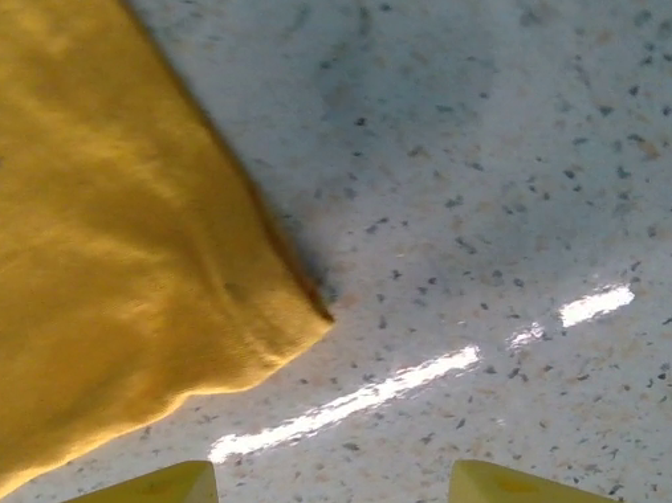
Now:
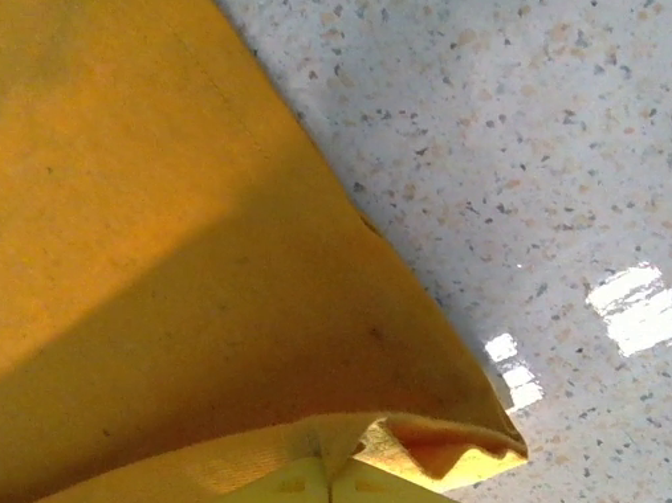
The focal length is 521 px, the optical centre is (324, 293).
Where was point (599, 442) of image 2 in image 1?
[396, 274]
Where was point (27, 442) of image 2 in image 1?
out of view
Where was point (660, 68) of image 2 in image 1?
out of view
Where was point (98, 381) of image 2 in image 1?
out of view
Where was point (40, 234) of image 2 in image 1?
out of view
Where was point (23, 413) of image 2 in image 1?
out of view
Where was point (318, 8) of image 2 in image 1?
out of view
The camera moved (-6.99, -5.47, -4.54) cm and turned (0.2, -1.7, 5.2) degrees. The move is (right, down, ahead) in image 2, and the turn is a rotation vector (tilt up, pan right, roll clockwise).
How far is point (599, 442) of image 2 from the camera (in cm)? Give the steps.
Same point in image 1: (396, 274)
Lens distortion: small
Without the rotation = (396, 274) rotated by (-0.2, 1.7, -5.2) degrees = (410, 269)
Shift in x = 410 - 599 = -189 px
Pixels from centre = 410 - 324 = 86 px
Depth = (focal length * move right - pixels from centre * move ahead) / shift = (521 * (-6.99) - 86 * (-4.54)) / (-189) = (-3641.79 - (-390.44)) / (-189) = -3251.35 / (-189) = 17.2 cm
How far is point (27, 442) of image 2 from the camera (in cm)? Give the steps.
Same point in image 1: out of view, so can't triangulate
Depth by eye ≈ 19.8 cm
